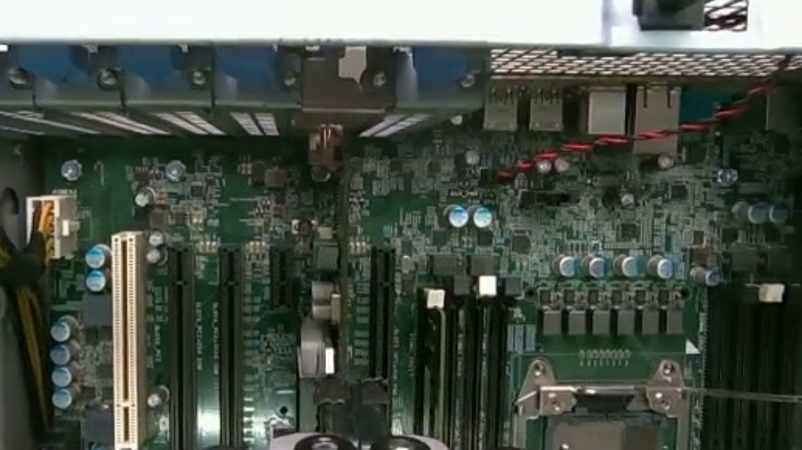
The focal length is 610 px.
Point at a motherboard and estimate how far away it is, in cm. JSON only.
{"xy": [518, 306], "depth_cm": 25.2}
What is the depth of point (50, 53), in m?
0.124
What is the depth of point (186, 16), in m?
0.096
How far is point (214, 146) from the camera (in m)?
0.246
